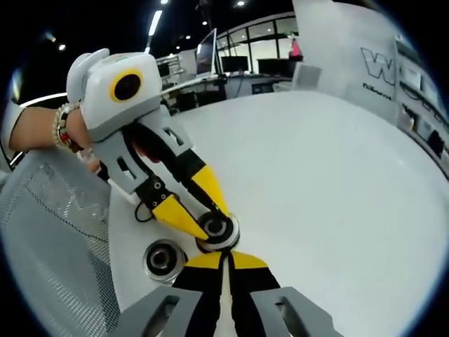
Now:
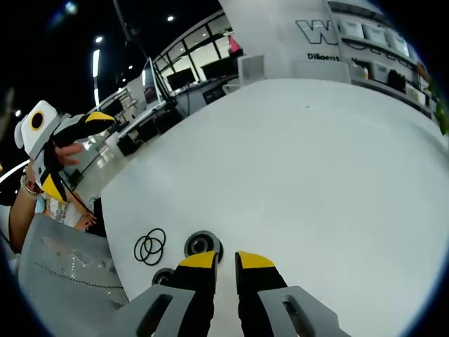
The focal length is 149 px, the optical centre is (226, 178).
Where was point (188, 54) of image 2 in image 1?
[248, 43]
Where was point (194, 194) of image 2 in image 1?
[224, 172]
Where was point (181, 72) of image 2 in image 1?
[236, 58]
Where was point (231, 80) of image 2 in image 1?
[283, 81]
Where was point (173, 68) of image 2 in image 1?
[230, 51]
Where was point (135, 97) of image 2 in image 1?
[184, 66]
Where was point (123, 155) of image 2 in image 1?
hidden
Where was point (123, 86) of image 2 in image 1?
[176, 52]
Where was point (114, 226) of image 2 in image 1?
hidden
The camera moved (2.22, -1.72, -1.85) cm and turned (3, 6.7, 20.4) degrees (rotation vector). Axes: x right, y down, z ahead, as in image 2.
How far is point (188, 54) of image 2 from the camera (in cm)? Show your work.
Same point in image 1: (248, 43)
Lens distortion: too large to triangulate
Depth by eye ~ 271.9 cm
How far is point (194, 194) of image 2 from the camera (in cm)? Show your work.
Same point in image 1: (224, 172)
Lens distortion: small
With the camera's turn undone = (224, 172) rotated by (-3, -6.7, -20.4) degrees = (206, 184)
Shift in x = 206 - 194 = 12 px
Pixels from centre = 206 - 226 = -20 px
Depth = (focal length * move right - pixels from centre * move ahead) / shift = (149 * 2.22 - (-20) * (-1.85)) / 12 = (330.78 - 37) / 12 = 293.78 / 12 = 24.5 cm
